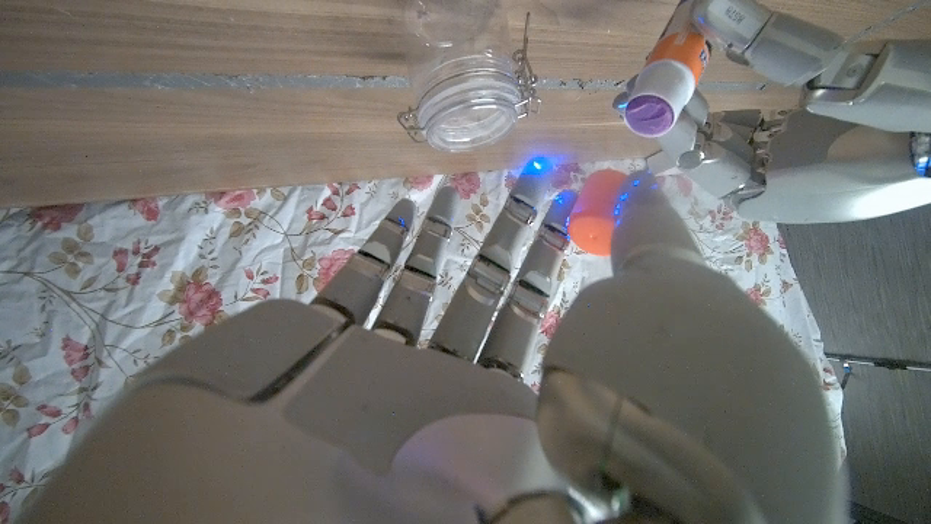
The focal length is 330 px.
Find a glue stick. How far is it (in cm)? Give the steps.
Position in the image: (677, 60)
Edges: (647, 58), (696, 84)
Span in pixels = √((696 - 647)² + (84 - 58)²) = 55 px
True span ≈ 2.7 cm
Depth = focal length · true span / span in pixels = 330 · 2.7 / 55 = 16.2 cm
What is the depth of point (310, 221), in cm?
52.1
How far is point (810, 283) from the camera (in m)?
1.625
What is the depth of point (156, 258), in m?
0.456
